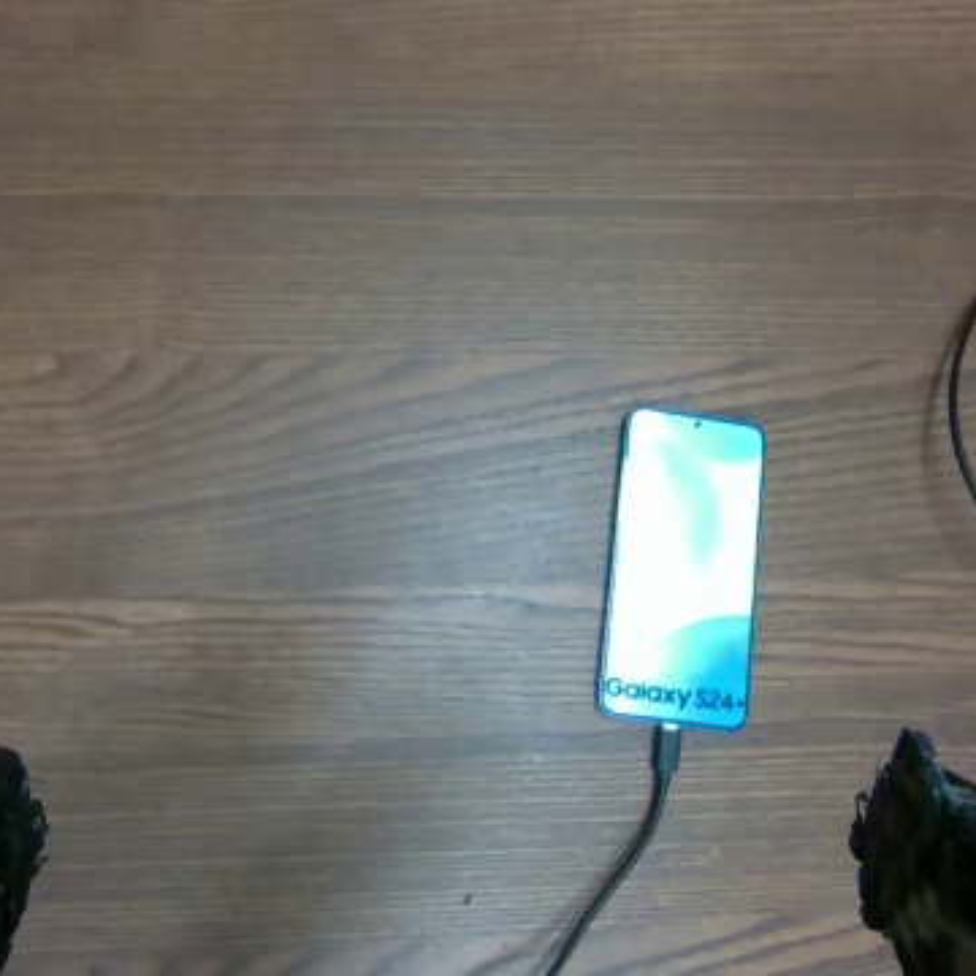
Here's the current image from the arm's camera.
### how long is the thing, the phone at (687, 567)
0.157 metres

### How wide must the gripper open to fit around the phone at (687, 567)?
0.074 metres

### camera to the phone at (687, 567) distance pls
0.446 metres

